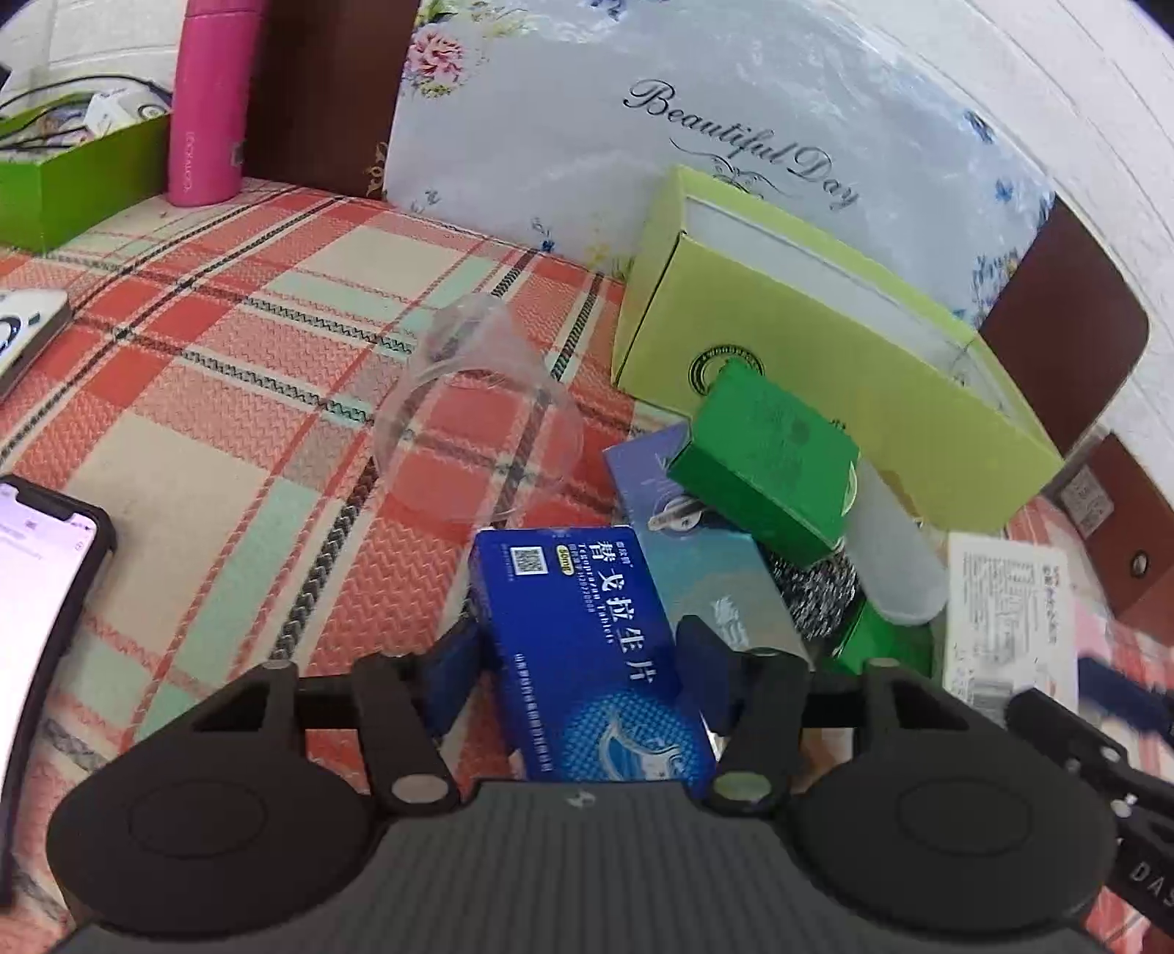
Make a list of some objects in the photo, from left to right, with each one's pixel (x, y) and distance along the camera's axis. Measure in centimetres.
blue teal box: [590, 686]; 14.1 cm
blue teal box: [701, 565]; 17.3 cm
yellow-green cardboard box: [720, 272]; 21.0 cm
green small box: [754, 453]; 17.2 cm
green small box: [869, 636]; 18.7 cm

